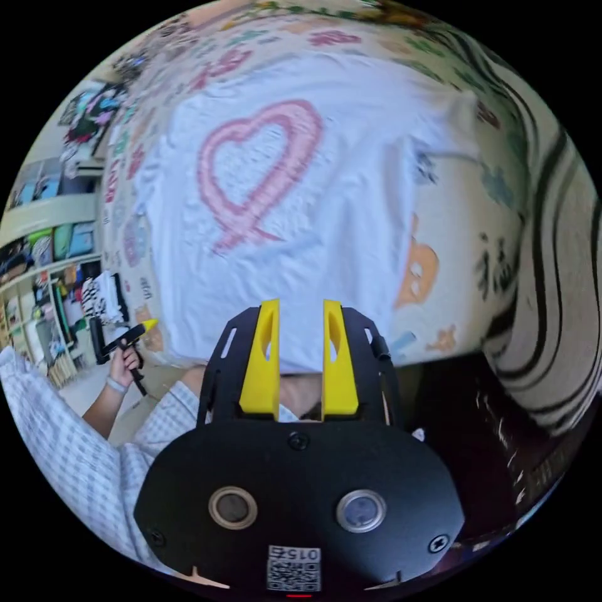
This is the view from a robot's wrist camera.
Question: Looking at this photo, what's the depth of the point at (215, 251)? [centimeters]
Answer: 26.9 centimeters

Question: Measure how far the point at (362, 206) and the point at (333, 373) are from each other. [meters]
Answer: 0.208 meters

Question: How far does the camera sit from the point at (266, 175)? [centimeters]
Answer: 21.2 centimeters

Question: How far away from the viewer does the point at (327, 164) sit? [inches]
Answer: 7.5 inches

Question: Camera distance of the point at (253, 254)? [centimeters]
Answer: 25.3 centimeters

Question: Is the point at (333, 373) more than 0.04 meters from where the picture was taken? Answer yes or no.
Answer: yes

